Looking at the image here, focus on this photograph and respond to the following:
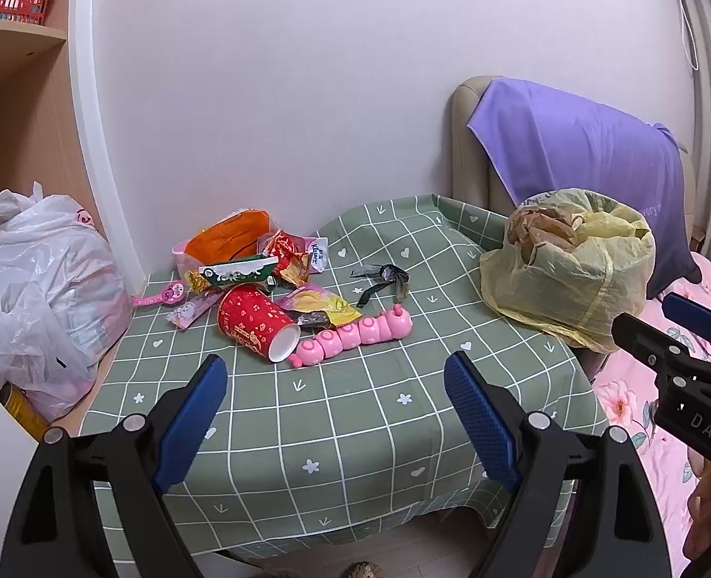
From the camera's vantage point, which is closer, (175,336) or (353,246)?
(175,336)

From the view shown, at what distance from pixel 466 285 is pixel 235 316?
30.9 cm

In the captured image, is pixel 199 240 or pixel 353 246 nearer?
pixel 199 240

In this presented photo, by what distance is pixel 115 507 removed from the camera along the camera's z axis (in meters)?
0.188

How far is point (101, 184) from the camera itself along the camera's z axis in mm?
356

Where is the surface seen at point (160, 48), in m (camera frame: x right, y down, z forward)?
(-0.291, -0.368, 0.305)

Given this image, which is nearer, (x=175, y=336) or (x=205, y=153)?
(x=175, y=336)

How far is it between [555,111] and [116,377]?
0.822m

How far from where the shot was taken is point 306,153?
47.7 cm

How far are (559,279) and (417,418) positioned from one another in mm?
214

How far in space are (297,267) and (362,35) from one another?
39.4cm

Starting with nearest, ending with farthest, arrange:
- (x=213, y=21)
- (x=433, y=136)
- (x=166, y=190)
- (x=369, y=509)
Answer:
(x=369, y=509) → (x=213, y=21) → (x=166, y=190) → (x=433, y=136)

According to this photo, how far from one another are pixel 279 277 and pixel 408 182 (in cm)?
29.2

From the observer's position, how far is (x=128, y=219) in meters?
0.436

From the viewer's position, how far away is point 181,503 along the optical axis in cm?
21.4

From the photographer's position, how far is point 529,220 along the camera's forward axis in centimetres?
33.9

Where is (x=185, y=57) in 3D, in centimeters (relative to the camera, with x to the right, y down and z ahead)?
(-25.2, -35.2, 33.0)

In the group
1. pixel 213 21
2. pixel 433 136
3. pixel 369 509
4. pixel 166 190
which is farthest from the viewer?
pixel 433 136

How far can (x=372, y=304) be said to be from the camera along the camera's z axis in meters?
0.420

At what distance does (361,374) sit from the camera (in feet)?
1.049

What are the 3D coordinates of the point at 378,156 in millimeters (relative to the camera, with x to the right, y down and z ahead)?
(41, -227, 510)

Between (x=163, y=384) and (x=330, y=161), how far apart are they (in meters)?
0.418

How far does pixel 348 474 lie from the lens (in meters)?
0.244
